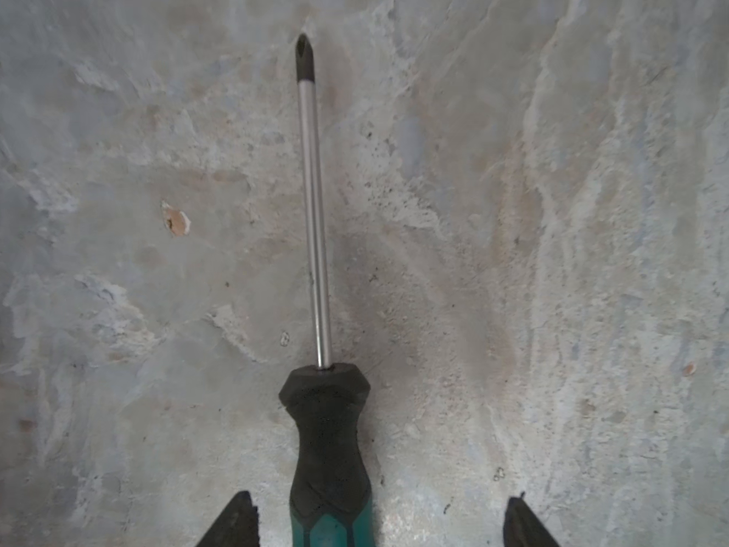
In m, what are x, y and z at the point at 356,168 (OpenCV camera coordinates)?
(-0.002, -0.035, 0.137)

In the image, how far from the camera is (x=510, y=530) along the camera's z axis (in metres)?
0.080

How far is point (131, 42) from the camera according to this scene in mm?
141

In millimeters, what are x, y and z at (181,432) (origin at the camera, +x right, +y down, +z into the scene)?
(-66, 55, 139)

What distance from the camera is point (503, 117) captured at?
135 millimetres

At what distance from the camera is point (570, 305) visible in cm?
13.3

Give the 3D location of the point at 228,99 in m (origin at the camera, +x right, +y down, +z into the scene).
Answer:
(-0.047, -0.056, 0.139)

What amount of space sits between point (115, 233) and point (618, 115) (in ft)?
0.611

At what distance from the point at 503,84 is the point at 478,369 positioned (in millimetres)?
98

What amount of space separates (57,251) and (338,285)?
0.098 m

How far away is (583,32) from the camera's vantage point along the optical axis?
0.134m

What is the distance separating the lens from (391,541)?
0.447 ft

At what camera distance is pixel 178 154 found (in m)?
0.140

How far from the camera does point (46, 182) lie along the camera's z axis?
0.464 feet

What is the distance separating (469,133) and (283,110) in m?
0.067

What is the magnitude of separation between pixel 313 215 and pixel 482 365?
8.0cm

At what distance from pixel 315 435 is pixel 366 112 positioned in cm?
10.5

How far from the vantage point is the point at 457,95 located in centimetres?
13.6
